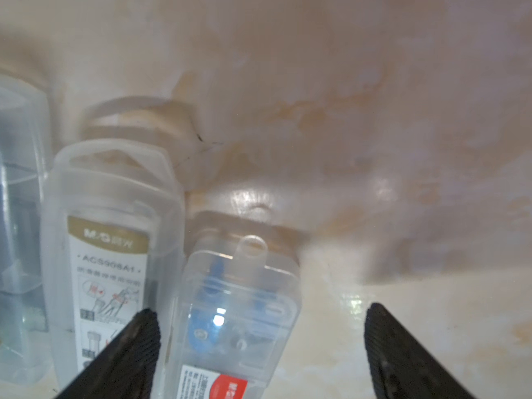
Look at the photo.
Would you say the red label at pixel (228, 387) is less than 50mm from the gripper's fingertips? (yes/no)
yes
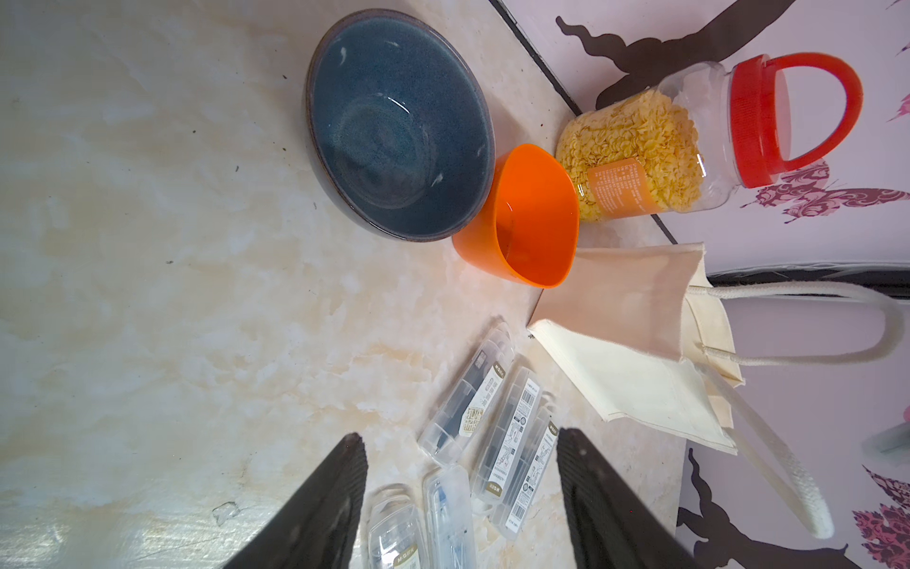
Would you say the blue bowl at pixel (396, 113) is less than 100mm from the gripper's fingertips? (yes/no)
no
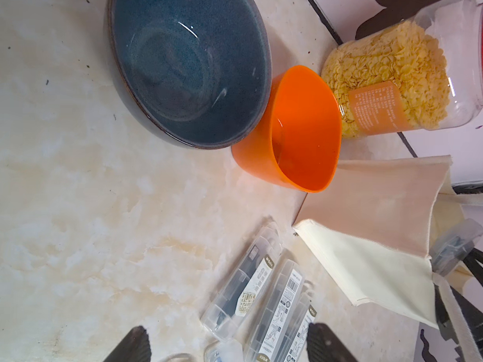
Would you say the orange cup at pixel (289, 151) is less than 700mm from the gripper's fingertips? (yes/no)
yes
